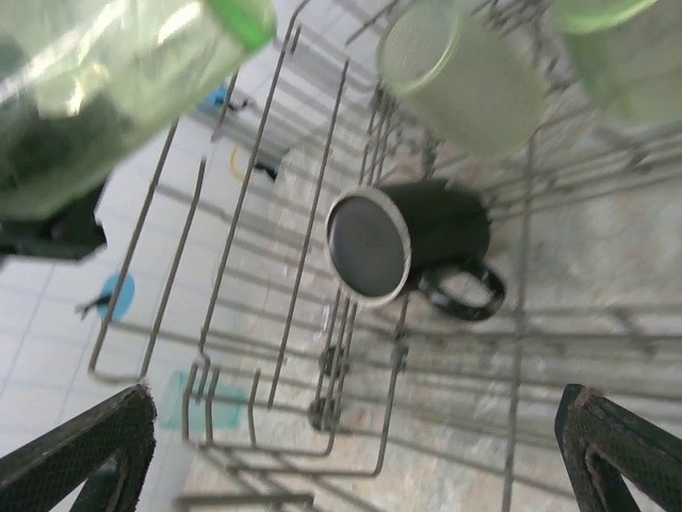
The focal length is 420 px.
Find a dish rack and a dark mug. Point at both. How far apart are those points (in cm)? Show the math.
Dish rack: pixel (396, 408), depth ≈ 36.9 cm
Dark mug: pixel (396, 237), depth ≈ 25.8 cm
Offset in the image plane ≈ 14.7 cm
Depth offset = 36.9 - 25.8 = 11.1 cm
Distance = sqrt(offset in the image plane^2 + depth offset^2) = sqrt(14.7^2 + 11.1^2) = 18.4 cm
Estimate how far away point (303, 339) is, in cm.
53.6
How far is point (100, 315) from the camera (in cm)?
68.1
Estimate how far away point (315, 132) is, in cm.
74.7
